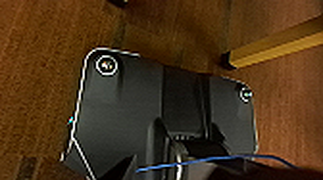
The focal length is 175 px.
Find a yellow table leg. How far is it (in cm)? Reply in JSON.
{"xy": [273, 45], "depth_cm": 81.2}
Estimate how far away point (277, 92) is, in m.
1.30
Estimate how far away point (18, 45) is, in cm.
64.2
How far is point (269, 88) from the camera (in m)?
1.27
